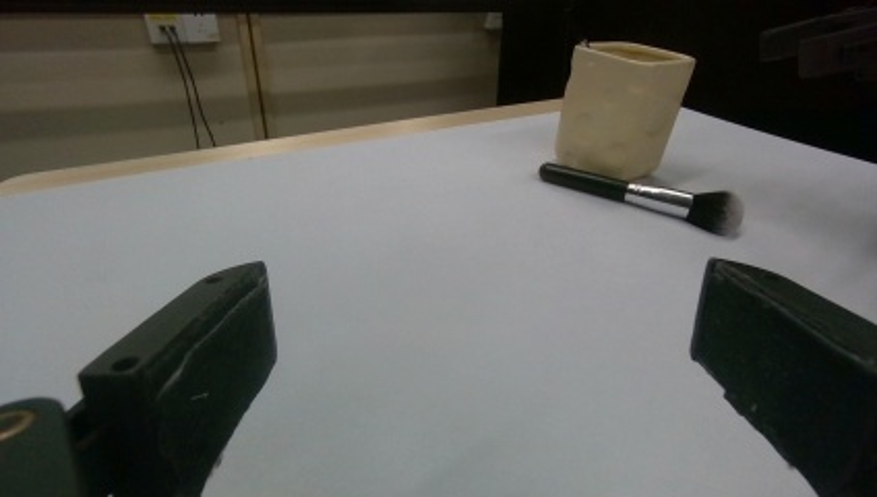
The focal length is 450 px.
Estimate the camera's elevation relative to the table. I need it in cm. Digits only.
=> 17.0
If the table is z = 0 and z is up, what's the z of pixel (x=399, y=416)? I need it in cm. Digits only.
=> 0.0
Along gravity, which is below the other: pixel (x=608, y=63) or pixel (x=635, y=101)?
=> pixel (x=635, y=101)
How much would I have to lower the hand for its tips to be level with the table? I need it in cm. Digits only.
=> 10.2
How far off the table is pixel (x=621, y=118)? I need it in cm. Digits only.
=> 6.5
